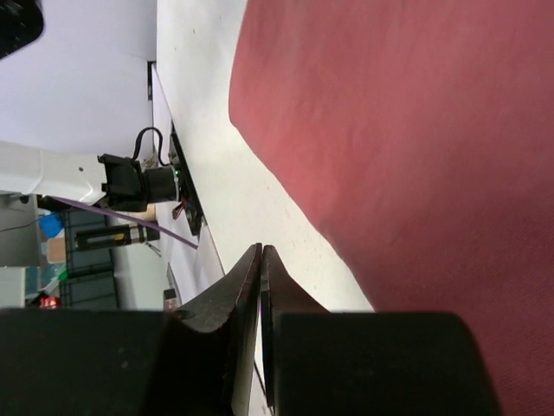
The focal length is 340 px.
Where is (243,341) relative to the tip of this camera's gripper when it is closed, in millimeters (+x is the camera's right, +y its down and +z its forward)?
(0, 7, -87)

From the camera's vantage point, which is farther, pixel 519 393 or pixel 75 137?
pixel 75 137

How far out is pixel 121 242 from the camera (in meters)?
1.018

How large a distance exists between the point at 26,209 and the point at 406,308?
114.7cm

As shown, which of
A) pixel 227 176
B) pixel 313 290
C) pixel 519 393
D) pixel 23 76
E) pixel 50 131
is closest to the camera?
pixel 519 393

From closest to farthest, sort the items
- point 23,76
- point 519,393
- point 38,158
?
point 519,393
point 38,158
point 23,76

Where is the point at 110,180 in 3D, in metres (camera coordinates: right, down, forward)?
(-0.255, -0.050, 0.514)

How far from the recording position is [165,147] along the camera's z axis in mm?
741

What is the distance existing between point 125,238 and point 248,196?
0.804m

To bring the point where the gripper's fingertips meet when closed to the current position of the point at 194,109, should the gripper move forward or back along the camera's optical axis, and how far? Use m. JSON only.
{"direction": "forward", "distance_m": 0.346}

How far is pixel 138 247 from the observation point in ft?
7.873

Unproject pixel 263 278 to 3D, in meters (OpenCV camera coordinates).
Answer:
(-0.004, 0.020, 0.106)

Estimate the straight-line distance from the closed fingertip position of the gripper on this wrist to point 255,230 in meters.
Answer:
0.192

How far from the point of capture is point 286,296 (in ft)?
0.290

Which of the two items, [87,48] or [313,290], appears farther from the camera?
[87,48]

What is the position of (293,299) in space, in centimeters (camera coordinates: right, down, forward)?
(0.4, 2.2, 8.7)

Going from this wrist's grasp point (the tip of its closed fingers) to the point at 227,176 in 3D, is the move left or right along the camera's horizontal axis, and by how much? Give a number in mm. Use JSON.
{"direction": "left", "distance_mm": 52}

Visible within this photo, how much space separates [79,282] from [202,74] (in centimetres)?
225.3

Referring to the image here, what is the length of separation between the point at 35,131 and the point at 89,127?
10.9cm

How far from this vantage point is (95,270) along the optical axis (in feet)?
7.472

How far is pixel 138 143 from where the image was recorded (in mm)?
584

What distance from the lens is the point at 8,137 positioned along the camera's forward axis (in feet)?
2.449

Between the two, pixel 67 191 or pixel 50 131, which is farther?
pixel 50 131

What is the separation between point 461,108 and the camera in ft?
0.402

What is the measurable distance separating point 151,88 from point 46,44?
0.696 feet

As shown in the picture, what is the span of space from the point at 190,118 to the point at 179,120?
7.9 cm

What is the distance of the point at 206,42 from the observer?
1.305 ft
